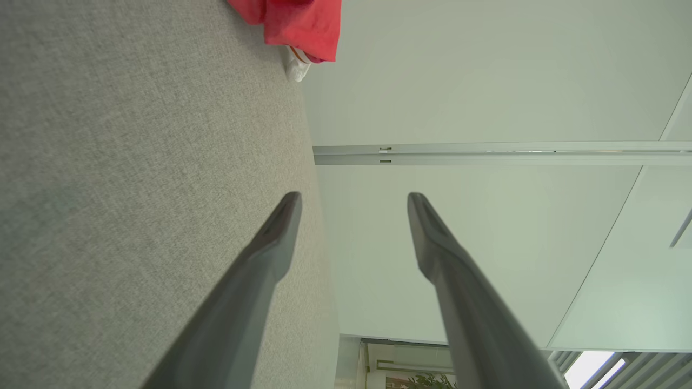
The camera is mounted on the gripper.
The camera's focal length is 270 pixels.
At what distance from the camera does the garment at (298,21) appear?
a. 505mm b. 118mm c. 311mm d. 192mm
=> d. 192mm
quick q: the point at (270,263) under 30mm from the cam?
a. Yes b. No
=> b. No
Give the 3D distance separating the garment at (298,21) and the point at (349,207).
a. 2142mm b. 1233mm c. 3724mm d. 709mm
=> d. 709mm
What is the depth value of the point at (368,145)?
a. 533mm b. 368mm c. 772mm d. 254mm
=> c. 772mm
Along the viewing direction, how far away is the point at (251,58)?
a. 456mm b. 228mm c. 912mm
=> b. 228mm
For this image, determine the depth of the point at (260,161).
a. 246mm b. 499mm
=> a. 246mm
